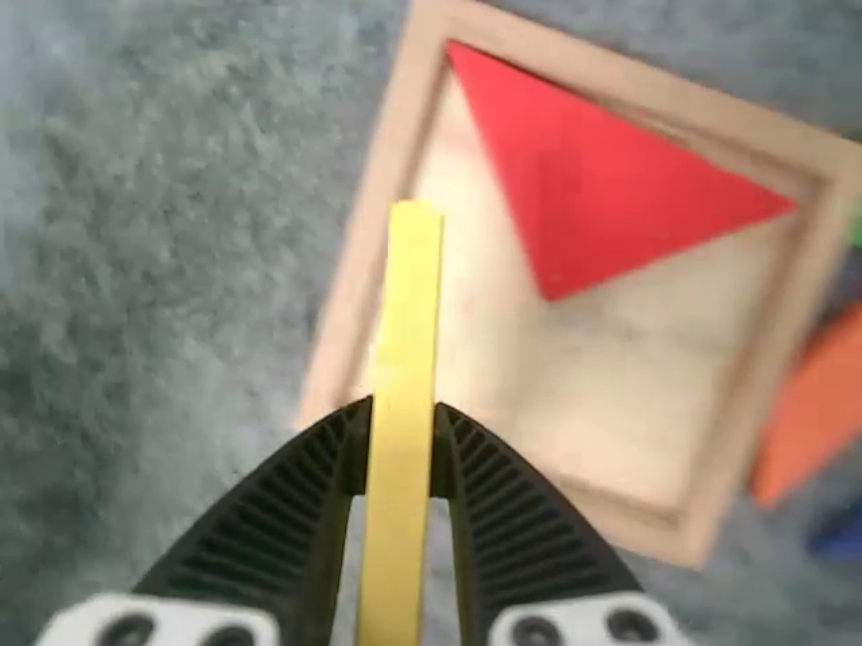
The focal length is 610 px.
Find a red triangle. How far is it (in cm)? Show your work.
Location: (593, 187)
Opposite edges: (541, 288), (624, 119)
Apparent span = √((624 − 541)² + (288 − 119)²) = 188 px
Actual span ≈ 4.7 cm
Distance from the camera = focal length × actual span / apparent span = 610 × 4.7 / 188 = 15.2 cm
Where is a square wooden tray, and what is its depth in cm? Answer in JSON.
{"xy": [360, 256], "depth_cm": 16.0}
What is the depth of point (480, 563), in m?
0.086
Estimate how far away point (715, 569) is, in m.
0.186
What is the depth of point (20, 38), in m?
0.162
